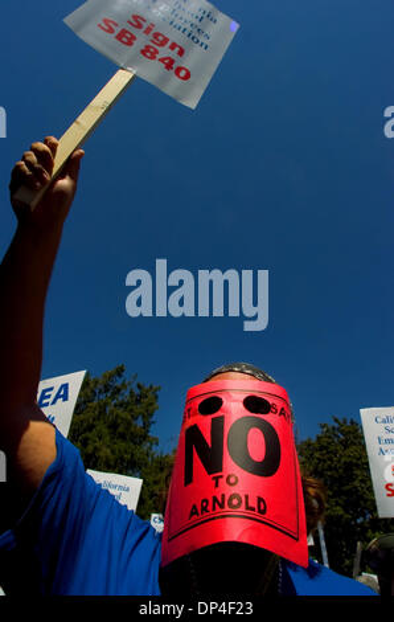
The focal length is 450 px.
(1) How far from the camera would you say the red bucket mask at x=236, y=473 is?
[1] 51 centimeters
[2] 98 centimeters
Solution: [2]
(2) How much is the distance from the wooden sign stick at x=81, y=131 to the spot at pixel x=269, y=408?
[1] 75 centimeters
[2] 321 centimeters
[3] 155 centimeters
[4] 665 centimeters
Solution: [1]
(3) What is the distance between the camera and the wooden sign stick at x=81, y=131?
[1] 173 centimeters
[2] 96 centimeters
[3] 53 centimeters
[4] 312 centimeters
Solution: [2]
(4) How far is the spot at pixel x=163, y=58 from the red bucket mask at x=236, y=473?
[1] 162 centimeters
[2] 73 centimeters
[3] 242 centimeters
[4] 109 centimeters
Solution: [4]
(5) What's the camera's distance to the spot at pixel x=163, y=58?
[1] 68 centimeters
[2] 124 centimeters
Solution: [2]
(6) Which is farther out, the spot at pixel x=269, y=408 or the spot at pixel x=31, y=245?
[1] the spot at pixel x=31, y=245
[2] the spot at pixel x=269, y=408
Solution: [2]
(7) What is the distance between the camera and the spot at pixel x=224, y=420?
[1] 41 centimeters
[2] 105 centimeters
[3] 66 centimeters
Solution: [2]
